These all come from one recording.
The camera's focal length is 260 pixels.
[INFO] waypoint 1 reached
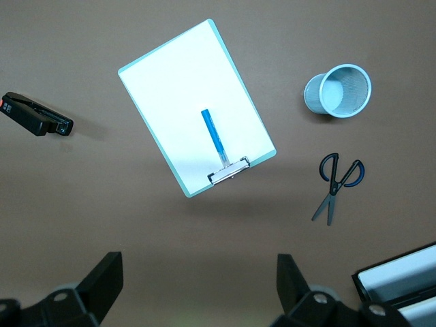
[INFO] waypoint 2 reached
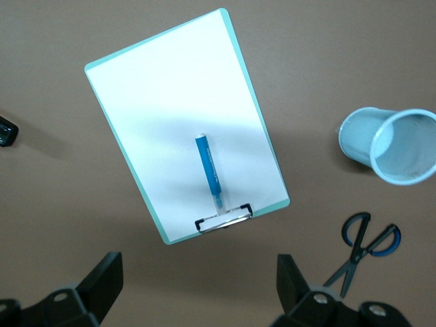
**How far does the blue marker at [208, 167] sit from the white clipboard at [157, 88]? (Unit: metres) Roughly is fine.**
0.14 m.

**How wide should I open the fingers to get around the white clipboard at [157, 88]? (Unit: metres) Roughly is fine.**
0.22 m.

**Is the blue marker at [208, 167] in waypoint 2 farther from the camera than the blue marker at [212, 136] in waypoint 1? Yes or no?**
No.

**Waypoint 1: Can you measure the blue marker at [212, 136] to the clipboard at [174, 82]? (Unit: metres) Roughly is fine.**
0.14 m.

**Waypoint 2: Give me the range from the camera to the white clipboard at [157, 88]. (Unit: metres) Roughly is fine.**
0.39 m.

